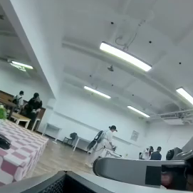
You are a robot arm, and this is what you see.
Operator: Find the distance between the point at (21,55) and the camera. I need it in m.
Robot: approximately 4.31 metres
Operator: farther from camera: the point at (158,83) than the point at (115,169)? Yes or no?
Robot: yes
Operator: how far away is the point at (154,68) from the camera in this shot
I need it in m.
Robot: approximately 3.47 metres
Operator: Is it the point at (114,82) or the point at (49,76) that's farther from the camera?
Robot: the point at (114,82)
